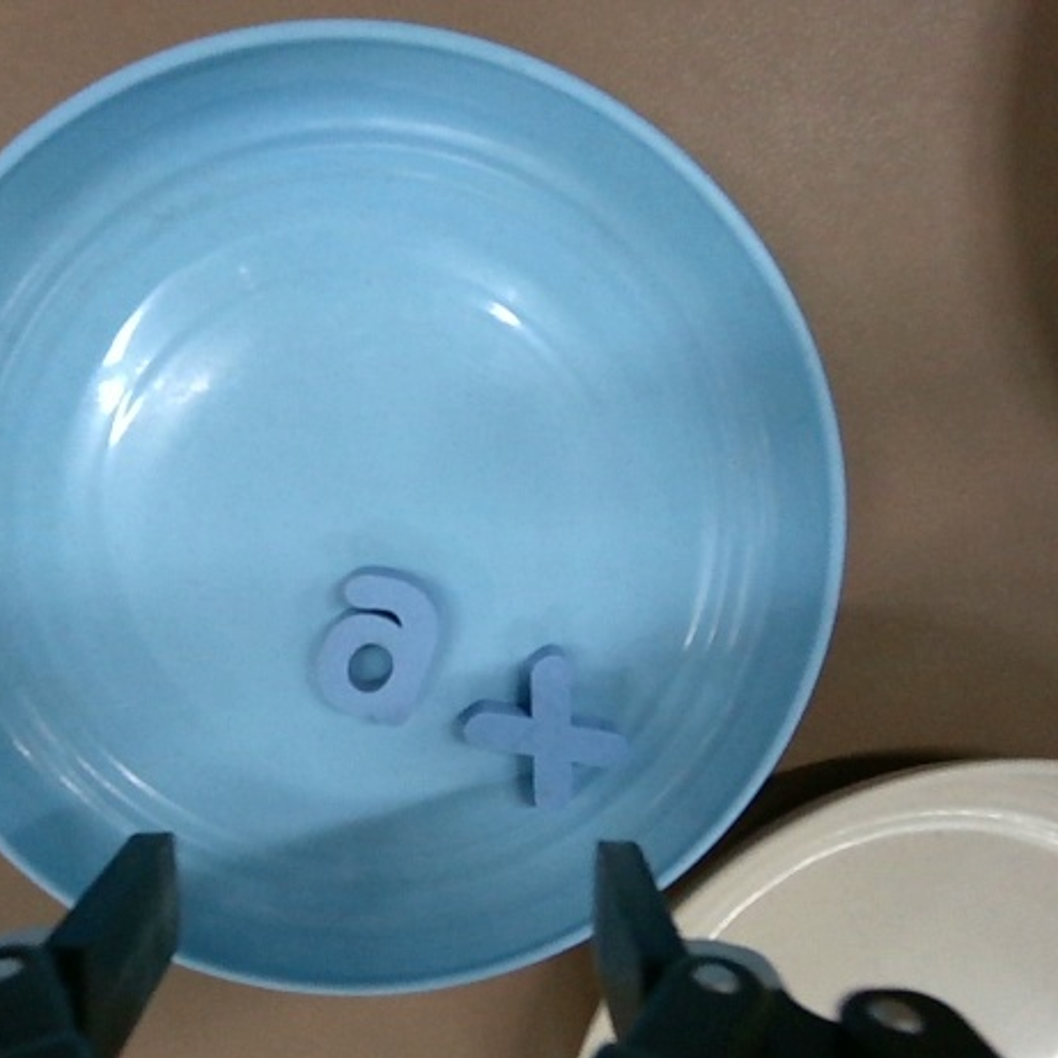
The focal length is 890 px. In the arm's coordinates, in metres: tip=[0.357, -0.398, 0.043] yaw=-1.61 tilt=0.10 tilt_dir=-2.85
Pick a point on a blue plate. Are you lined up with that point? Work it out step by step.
Blue plate: at (320, 304)
Going straight down, the gripper lands at: (390, 786)
Offset right in the picture ≈ -0.011 m
Offset up in the picture ≈ 0.111 m
Picture right, in the arm's axes = (cos(yaw), sin(yaw)) = (cos(-1.61), sin(-1.61)) = (-0.039, -0.999)
Picture up, in the arm's axes = (-sin(yaw), cos(yaw)) = (0.999, -0.039)
Move = offset right * picture right + offset up * picture up = -0.011 * (-0.039, -0.999) + 0.111 * (0.999, -0.039) = (0.111, 0.007) m
New position = tip + move = (0.357, -0.398) + (0.111, 0.007) = (0.468, -0.391) m
Length of the move = sqrt(0.111^2 + 0.007^2) = 0.111 m
Lined up (within 0.02 m)? 0.111 >= 0.02, so no
